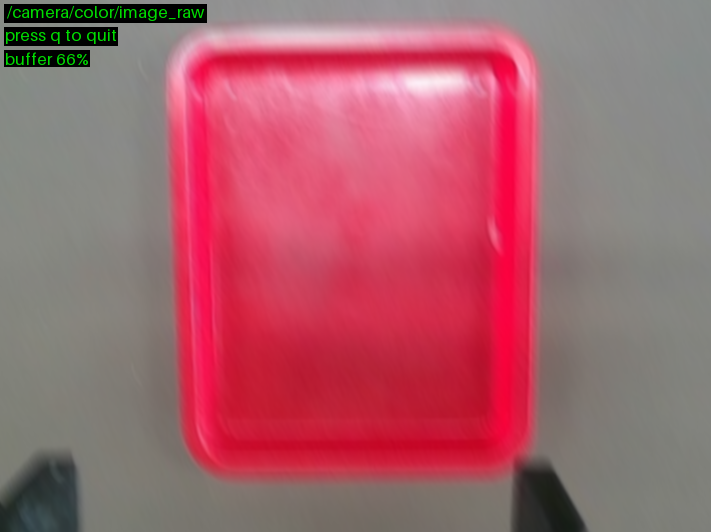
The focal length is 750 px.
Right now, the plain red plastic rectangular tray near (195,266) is 406mm from the gripper tips.
